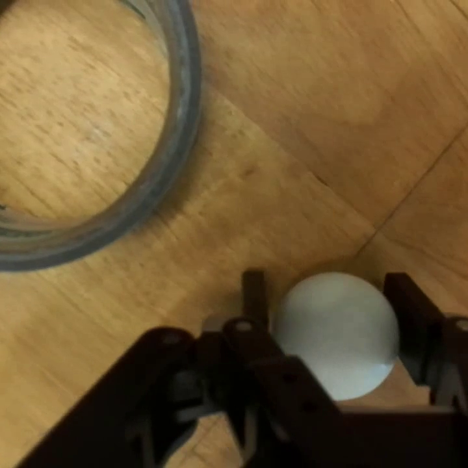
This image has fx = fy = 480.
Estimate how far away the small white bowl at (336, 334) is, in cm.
15.3
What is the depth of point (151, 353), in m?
0.111
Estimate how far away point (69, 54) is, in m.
0.154
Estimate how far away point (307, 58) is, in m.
0.161
